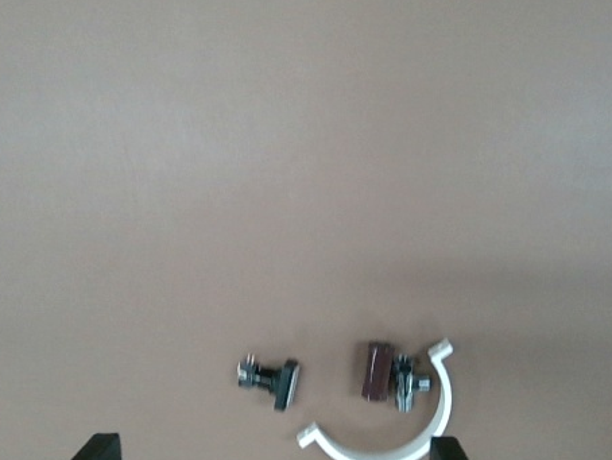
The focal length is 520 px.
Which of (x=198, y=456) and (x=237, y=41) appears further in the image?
(x=198, y=456)

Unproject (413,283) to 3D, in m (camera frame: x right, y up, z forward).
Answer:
(0.117, -0.059, 0.566)

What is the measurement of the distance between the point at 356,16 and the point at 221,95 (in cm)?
15.8

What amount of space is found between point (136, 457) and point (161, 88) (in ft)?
1.35

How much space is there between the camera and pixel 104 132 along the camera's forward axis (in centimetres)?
55.5

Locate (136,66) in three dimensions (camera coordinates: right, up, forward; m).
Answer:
(-0.174, 0.167, 0.550)

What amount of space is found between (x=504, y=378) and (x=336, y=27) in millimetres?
419

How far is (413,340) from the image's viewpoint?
1.874 ft

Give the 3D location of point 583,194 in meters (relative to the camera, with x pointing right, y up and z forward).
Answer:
(0.296, 0.037, 0.558)

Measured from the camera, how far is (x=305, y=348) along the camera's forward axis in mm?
573

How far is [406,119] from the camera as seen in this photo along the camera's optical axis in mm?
553

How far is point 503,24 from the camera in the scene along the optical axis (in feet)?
1.79

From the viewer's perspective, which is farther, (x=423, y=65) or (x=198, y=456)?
(x=198, y=456)

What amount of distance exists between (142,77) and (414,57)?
281mm

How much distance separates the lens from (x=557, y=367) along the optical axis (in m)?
0.57

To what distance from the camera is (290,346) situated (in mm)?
572

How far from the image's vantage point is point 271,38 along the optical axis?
1.795 ft

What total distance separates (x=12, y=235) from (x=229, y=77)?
28.9cm

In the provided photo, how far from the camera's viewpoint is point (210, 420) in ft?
1.90

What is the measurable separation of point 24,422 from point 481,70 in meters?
0.63
